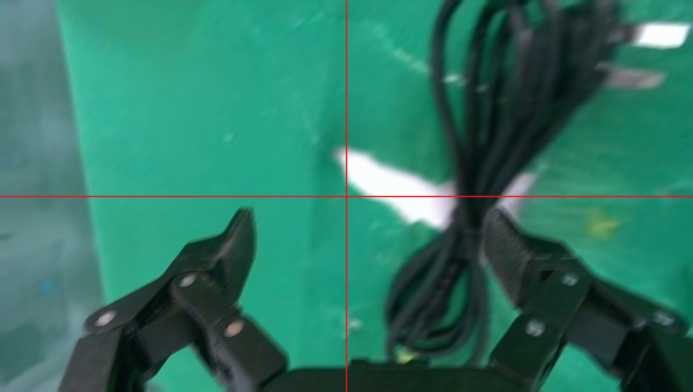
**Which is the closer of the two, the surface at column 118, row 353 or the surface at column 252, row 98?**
the surface at column 118, row 353

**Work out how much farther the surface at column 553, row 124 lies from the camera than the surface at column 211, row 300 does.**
50 millimeters

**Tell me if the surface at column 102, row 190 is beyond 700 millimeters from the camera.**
no

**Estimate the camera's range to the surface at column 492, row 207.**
152 millimeters

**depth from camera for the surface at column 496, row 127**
156 millimeters

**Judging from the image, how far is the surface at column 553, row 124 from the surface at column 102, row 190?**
337 millimeters

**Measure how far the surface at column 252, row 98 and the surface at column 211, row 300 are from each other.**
143 millimeters

